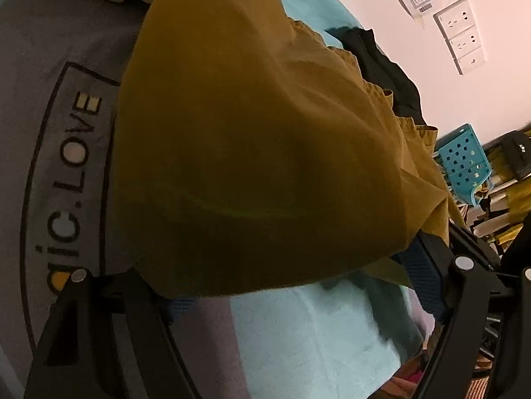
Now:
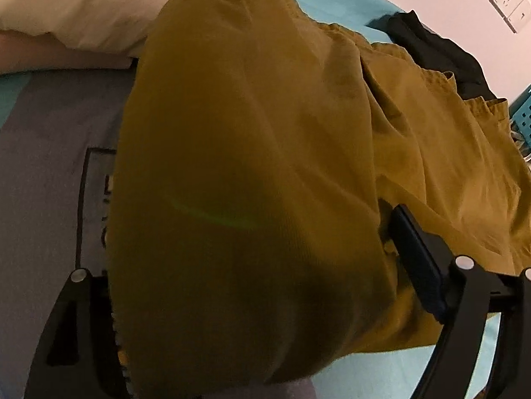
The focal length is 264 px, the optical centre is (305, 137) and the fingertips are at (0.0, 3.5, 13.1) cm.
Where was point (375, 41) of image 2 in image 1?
[332, 45]
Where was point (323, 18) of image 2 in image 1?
[291, 13]
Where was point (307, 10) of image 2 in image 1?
[283, 2]
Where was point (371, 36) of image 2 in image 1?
[328, 40]
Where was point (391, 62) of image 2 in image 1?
[339, 65]
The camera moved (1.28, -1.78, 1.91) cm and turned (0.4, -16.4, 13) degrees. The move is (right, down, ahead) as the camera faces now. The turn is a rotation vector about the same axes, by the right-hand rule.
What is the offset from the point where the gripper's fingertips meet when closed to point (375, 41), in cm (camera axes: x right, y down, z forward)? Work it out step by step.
In image 1: (332, 45)
Lens distortion: too large to triangulate
Depth by eye ≈ 30.7 cm
Right of the camera ≈ 8.9 cm
Down from the camera ≈ -12.1 cm
From the fingertips = (right, down, depth) - fingertips = (8.9, -12.1, 30.7) - (0.0, 3.5, 13.1) = (8.9, -15.6, 17.6) cm
Between the fingers? no
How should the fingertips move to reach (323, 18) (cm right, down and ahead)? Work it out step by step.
In image 1: (291, 13)
Lens distortion: too large to triangulate
Depth by eye ≈ 30.9 cm
Right of the camera ≈ 2.4 cm
Down from the camera ≈ -15.0 cm
From the fingertips = (right, down, depth) - fingertips = (2.4, -15.0, 30.9) - (0.0, 3.5, 13.1) = (2.4, -18.5, 17.8) cm
Between the fingers? no
